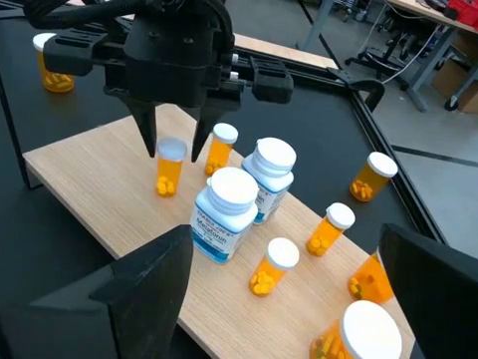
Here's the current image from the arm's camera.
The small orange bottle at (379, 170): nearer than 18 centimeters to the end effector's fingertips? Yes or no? no
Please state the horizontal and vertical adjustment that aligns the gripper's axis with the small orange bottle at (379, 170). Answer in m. 0.165 right, 0.090 down
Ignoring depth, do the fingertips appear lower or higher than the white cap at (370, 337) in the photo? higher
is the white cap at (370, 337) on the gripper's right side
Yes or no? yes
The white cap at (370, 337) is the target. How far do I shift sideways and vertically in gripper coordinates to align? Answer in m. 0.069 right, 0.123 down
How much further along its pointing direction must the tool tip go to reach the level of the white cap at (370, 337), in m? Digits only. 0.073
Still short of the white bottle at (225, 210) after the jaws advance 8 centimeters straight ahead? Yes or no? yes
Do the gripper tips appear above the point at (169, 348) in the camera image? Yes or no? yes
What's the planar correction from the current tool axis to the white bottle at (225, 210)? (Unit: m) 0.034 left, 0.056 down
